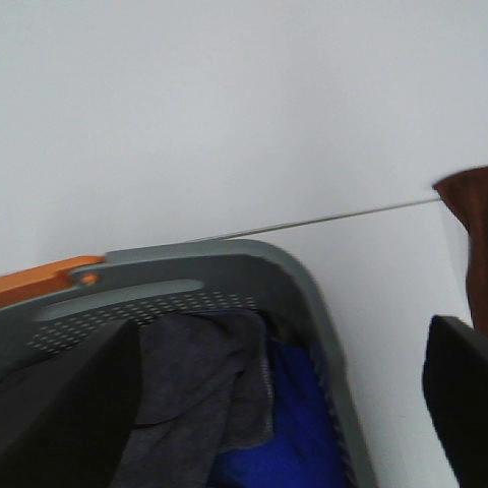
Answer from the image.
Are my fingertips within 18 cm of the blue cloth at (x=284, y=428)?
no

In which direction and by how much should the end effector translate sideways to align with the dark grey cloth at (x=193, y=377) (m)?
left: 0.064 m

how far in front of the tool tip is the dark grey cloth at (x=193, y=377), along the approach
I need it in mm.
214 mm

